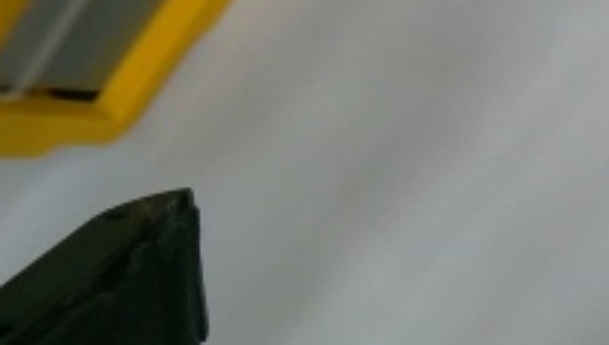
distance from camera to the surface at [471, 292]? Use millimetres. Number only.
318

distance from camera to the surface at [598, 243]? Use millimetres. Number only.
296

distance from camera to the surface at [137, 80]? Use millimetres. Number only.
346

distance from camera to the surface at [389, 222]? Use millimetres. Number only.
330

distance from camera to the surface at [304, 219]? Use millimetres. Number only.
345

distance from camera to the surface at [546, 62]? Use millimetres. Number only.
301

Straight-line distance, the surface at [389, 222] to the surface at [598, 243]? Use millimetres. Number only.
104

